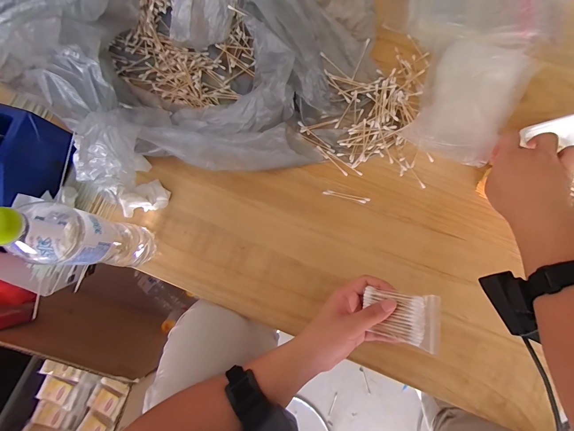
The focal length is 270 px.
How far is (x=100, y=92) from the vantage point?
0.415 metres

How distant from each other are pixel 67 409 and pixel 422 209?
79.4 centimetres

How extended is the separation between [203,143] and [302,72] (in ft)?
0.594

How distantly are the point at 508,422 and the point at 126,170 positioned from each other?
2.156ft

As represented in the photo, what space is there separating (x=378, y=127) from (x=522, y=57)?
27.7cm

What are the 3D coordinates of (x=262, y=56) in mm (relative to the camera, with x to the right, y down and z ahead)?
(-35, -229, 394)

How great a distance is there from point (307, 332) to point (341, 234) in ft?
0.545

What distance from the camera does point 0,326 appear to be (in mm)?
525

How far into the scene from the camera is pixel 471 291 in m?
0.411

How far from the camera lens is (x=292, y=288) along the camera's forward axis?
0.439m

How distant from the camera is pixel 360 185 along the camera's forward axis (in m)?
0.457

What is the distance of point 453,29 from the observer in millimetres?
482

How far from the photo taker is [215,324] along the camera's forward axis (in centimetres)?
42.9

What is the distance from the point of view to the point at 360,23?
1.527ft

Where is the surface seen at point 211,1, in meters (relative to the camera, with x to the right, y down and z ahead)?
(-0.120, -0.341, 0.435)

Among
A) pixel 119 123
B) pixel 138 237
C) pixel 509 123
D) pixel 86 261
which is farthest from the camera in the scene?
pixel 509 123

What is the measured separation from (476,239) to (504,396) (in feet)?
0.762

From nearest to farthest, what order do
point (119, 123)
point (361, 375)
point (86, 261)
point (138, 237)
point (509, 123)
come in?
point (86, 261)
point (119, 123)
point (138, 237)
point (509, 123)
point (361, 375)

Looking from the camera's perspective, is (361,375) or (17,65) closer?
(17,65)

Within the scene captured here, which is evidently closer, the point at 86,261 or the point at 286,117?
the point at 86,261

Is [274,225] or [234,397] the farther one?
[274,225]

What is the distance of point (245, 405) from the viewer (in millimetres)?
312

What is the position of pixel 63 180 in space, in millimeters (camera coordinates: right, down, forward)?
(-374, -59, 457)
